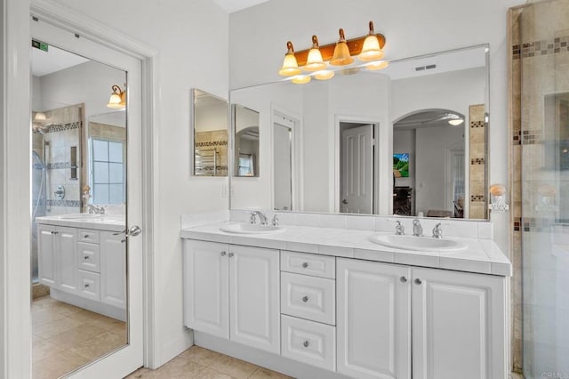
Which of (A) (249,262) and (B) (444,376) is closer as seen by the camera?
(B) (444,376)

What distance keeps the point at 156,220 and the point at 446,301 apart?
1762mm

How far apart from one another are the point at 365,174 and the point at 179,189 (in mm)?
1360

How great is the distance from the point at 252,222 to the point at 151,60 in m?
1.38

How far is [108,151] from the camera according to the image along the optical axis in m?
1.89

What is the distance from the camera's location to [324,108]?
2.42 m

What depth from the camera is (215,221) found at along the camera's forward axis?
8.59ft

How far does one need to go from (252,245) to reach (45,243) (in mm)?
1088

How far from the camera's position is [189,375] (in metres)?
2.00

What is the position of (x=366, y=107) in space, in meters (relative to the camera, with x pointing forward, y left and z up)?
(2.26, -0.59, 0.59)

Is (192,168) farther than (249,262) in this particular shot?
Yes

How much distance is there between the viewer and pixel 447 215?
2.03 meters

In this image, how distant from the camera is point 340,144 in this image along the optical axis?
2.35 meters

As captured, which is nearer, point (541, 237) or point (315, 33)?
point (541, 237)

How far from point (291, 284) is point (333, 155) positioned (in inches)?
40.3

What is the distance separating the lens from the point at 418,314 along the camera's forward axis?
5.04ft

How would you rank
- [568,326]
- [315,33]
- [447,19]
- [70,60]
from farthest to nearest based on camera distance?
[315,33]
[447,19]
[70,60]
[568,326]

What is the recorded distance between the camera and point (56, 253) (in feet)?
5.39

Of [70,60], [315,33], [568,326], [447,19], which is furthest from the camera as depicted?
[315,33]

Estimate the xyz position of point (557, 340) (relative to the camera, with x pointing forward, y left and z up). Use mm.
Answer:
(1467, -1283, -707)

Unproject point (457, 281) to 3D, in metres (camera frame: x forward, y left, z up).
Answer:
(1.46, -0.81, -0.43)

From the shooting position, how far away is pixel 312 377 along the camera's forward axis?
1931mm

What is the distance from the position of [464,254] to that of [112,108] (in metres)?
2.14
